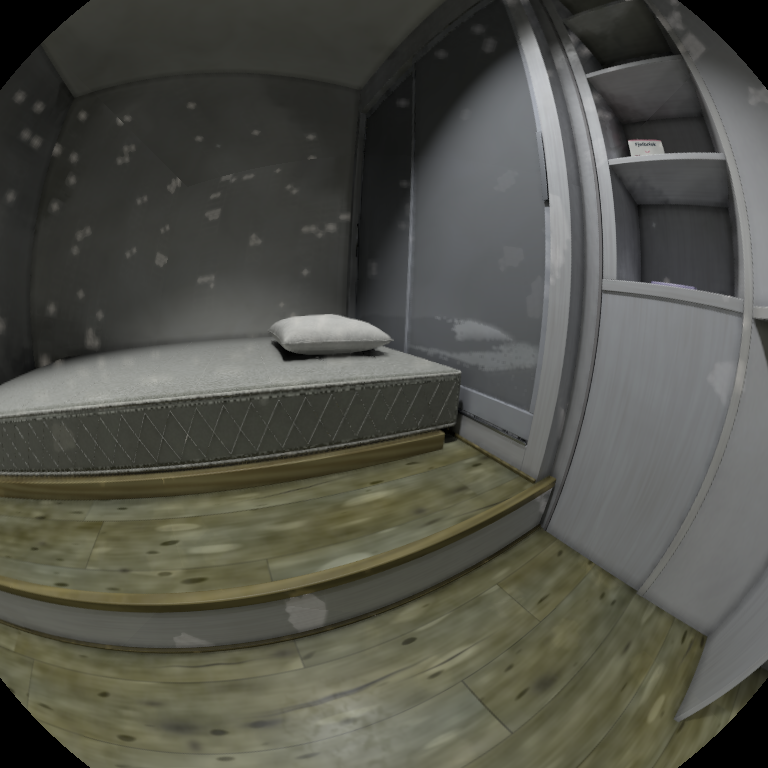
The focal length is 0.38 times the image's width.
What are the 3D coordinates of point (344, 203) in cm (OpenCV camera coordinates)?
(-27.3, -124.7, 173.6)

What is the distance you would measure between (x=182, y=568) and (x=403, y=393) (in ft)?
2.334

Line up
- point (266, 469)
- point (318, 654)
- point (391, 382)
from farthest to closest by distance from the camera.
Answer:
point (391, 382) > point (266, 469) > point (318, 654)

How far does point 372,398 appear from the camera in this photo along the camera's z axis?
0.797m

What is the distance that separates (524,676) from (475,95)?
5.667ft

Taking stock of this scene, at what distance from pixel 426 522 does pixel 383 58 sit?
2578 mm

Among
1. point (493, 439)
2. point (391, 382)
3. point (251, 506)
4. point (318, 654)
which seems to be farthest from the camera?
point (493, 439)

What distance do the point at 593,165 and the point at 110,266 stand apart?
7.714 feet

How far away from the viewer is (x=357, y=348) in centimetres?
109.0

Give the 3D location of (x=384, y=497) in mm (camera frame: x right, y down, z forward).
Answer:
(1, 281, 684)

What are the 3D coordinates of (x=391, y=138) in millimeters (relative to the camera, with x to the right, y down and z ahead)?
(44, -1449, 1292)

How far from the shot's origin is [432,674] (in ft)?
1.186

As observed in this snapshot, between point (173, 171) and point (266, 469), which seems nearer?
point (266, 469)

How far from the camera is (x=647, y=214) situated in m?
0.552

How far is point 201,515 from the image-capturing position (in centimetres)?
53.4

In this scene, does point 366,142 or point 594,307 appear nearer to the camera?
point 594,307

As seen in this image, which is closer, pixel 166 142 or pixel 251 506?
pixel 251 506

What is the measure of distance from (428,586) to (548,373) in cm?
61.9

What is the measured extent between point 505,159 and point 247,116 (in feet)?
5.892

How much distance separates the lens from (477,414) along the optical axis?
0.950m

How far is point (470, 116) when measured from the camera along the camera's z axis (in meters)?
0.739

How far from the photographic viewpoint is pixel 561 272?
1.979 ft

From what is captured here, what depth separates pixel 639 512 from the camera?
48.8 centimetres
